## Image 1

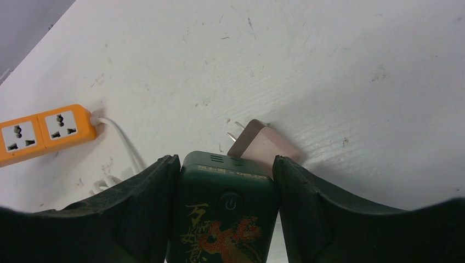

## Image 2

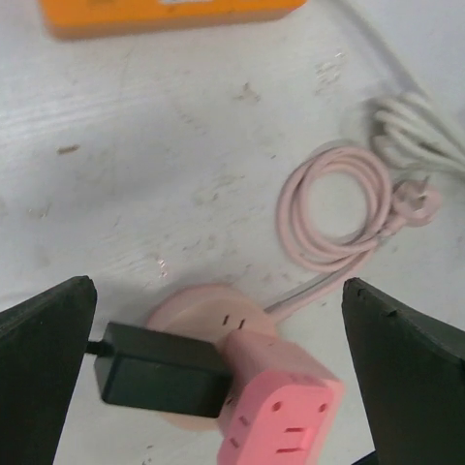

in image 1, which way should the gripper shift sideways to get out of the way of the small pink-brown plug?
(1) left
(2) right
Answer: (1)
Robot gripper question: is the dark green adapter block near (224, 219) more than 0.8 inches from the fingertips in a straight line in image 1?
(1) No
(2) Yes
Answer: (2)
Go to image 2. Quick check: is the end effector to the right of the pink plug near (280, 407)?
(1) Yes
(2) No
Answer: (2)
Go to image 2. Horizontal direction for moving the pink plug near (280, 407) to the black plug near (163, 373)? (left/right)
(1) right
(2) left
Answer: (2)
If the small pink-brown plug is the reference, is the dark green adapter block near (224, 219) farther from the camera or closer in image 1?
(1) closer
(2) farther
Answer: (1)
